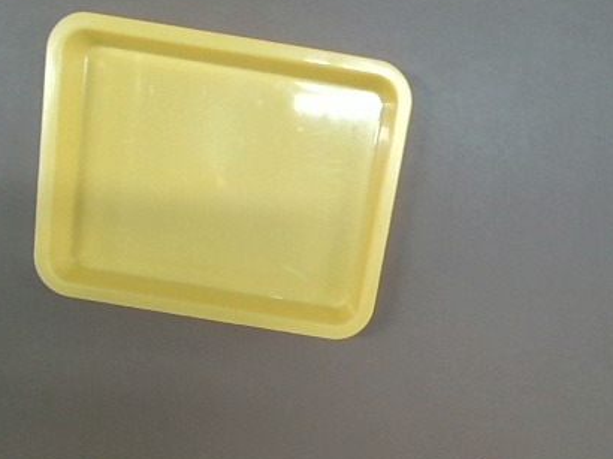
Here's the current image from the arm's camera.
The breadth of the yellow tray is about 0.331 m.
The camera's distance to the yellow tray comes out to 0.561 m.
